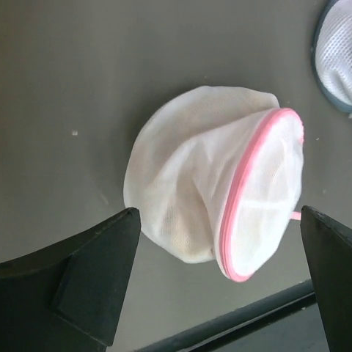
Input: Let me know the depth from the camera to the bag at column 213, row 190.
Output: 0.209 m
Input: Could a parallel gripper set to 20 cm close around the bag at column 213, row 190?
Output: yes
